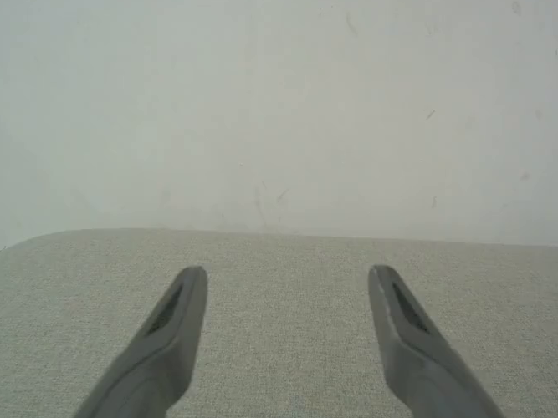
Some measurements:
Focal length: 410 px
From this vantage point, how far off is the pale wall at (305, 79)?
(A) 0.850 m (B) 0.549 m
B
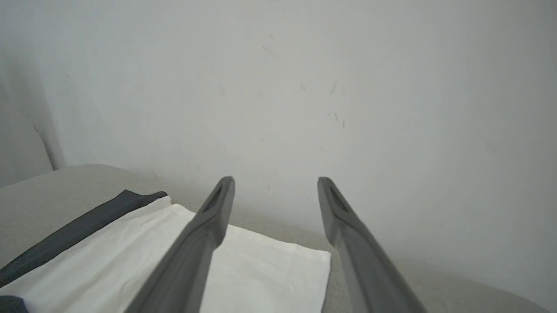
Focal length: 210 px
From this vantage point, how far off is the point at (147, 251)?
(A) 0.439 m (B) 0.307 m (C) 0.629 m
B
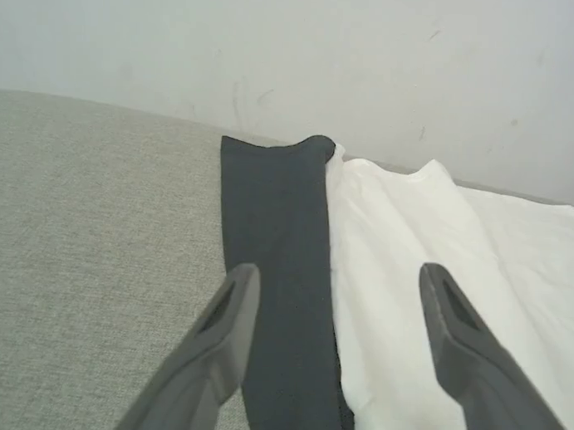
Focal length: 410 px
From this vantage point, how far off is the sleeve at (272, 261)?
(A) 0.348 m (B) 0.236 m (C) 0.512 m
B
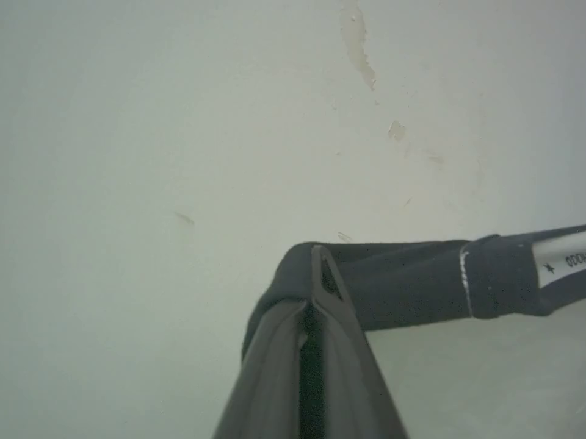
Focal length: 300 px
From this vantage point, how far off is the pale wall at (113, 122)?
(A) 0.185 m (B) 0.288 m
B
